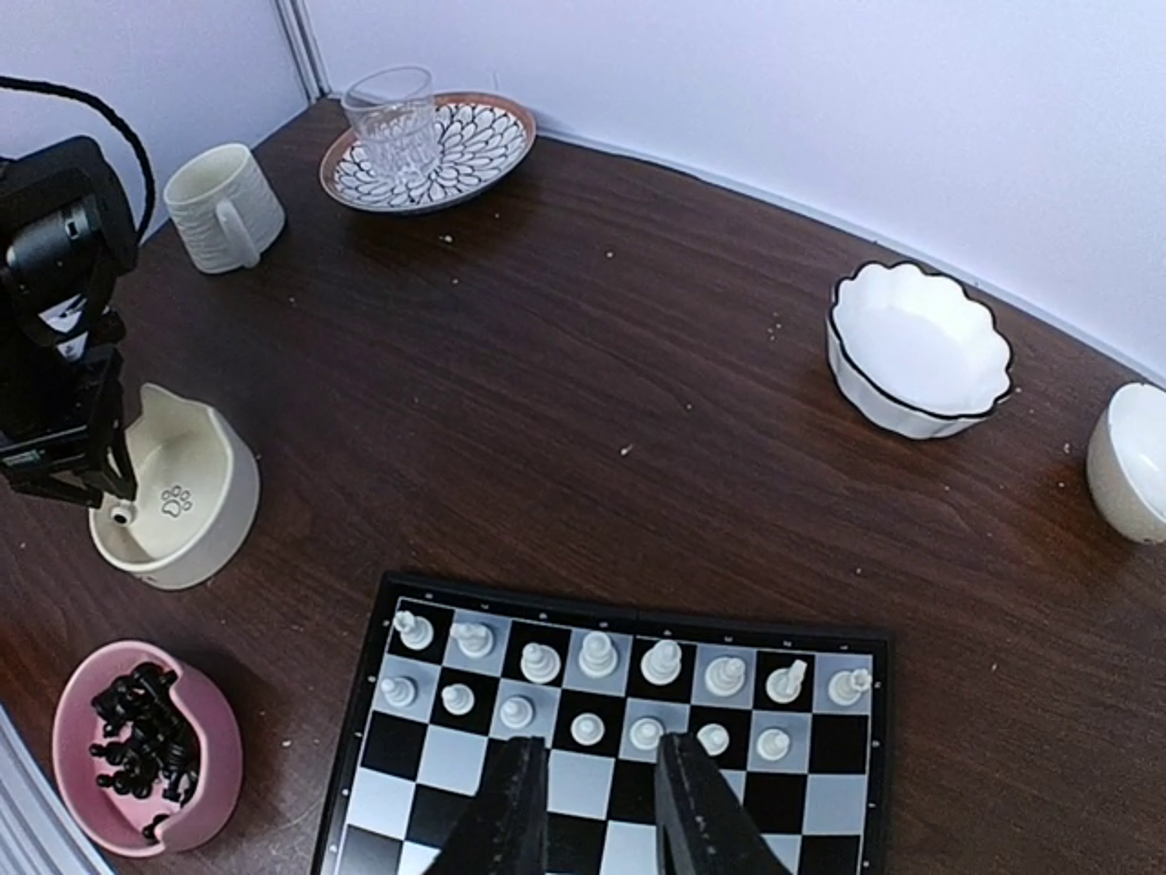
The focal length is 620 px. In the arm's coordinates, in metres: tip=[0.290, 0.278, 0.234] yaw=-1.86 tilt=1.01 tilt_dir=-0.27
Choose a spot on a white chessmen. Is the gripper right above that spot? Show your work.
White chessmen: pixel (540, 664)
Going straight down, the gripper lands at: (618, 788)
Offset right in the picture ≈ -0.037 m
Offset up in the picture ≈ 0.062 m
Picture right, in the arm's axes = (cos(yaw), sin(yaw)) = (cos(-1.86), sin(-1.86)) = (-0.285, -0.958)
Picture up, in the arm's axes = (-sin(yaw), cos(yaw)) = (0.958, -0.285)
Move = offset right × picture right + offset up × picture up = -0.037 × (-0.285, -0.958) + 0.062 × (0.958, -0.285) = (0.070, 0.018) m
Goal = tip + move = (0.290, 0.278) + (0.070, 0.018) = (0.360, 0.296) m
Distance to move = √(0.070² + 0.018²) = 0.072 m
Lined up (within 0.02 m)? 0.072 ≥ 0.02, so no
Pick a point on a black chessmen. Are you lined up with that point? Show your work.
Black chessmen: pixel (159, 748)
Going straight down, the gripper lands at: (618, 788)
Offset right in the picture ≈ -0.257 m
Offset up in the picture ≈ -0.007 m (measured parallel to the ground, though from here the point appears above the landing spot)
Picture right, in the arm's axes = (cos(yaw), sin(yaw)) = (cos(-1.86), sin(-1.86)) = (-0.285, -0.958)
Picture up, in the arm's axes = (-sin(yaw), cos(yaw)) = (0.958, -0.285)
Move = offset right × picture right + offset up × picture up = -0.257 × (-0.285, -0.958) + (-0.007) × (0.958, -0.285) = (0.067, 0.248) m
Goal = tip + move = (0.290, 0.278) + (0.067, 0.248) = (0.357, 0.526) m
Distance to move = √(0.067² + 0.248²) = 0.257 m
Lined up (within 0.02 m)? 0.257 ≥ 0.02, so no
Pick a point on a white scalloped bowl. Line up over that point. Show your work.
White scalloped bowl: pixel (920, 356)
Going straight down, the gripper lands at: (618, 788)
Offset right in the picture ≈ 0.228 m
Offset up in the picture ≈ 0.265 m
Picture right, in the arm's axes = (cos(yaw), sin(yaw)) = (cos(-1.86), sin(-1.86)) = (-0.285, -0.958)
Picture up, in the arm's axes = (-sin(yaw), cos(yaw)) = (0.958, -0.285)
Move = offset right × picture right + offset up × picture up = 0.228 × (-0.285, -0.958) + 0.265 × (0.958, -0.285) = (0.189, -0.294) m
Goal = tip + move = (0.290, 0.278) + (0.189, -0.294) = (0.479, -0.016) m
Distance to move = √(0.189² + (-0.294)²) = 0.350 m
Already lined up (within 0.02 m)? 0.350 ≥ 0.02, so no
